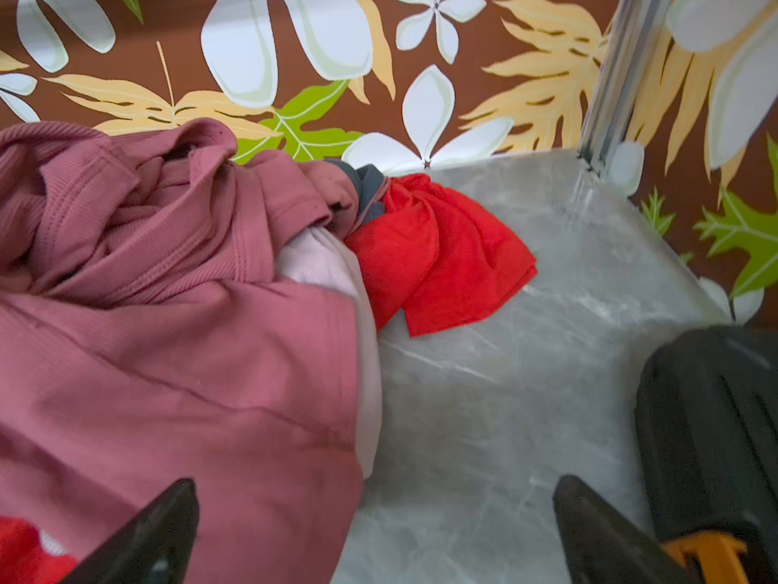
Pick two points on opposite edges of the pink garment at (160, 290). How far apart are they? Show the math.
Real size ≈ 20.4 cm
Endpoints: (66, 546), (222, 126)
Apparent size = √((222 - 66)² + (546 - 126)²) = 448 px
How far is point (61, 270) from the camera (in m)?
0.15
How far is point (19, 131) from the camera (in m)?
0.16
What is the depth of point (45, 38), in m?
0.38
